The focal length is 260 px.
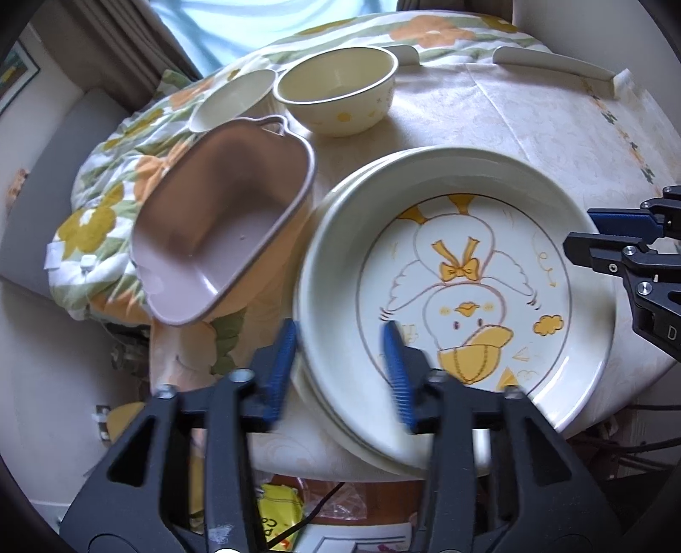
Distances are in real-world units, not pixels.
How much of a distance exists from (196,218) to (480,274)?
0.241 metres

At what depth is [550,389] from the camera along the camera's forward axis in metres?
0.098

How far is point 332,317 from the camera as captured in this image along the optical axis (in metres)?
0.140

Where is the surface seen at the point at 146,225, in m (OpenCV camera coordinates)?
(-0.170, -0.033, 0.181)

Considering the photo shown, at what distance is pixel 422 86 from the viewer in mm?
236

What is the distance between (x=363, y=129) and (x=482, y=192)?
0.396 feet

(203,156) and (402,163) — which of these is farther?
(203,156)

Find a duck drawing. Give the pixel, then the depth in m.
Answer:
(450,272), 0.145 m

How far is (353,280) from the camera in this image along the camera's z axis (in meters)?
0.153

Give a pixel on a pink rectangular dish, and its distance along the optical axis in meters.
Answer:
(221,212), 0.231 meters

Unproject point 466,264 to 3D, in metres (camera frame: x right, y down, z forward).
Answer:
(0.074, 0.001, 0.143)

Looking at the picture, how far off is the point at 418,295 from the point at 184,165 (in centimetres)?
21.9

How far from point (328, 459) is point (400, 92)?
1.111ft

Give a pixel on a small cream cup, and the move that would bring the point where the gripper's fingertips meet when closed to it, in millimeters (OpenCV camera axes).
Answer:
(232, 99), offset (-135, -237, 129)

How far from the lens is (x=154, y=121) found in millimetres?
695

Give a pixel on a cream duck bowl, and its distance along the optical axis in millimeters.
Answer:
(336, 89), 239 millimeters

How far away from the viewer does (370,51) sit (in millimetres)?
198

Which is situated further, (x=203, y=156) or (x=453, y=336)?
(x=203, y=156)

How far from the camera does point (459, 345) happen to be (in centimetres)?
12.9

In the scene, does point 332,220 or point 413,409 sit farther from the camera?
point 332,220

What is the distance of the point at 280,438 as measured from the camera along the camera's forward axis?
0.469 feet
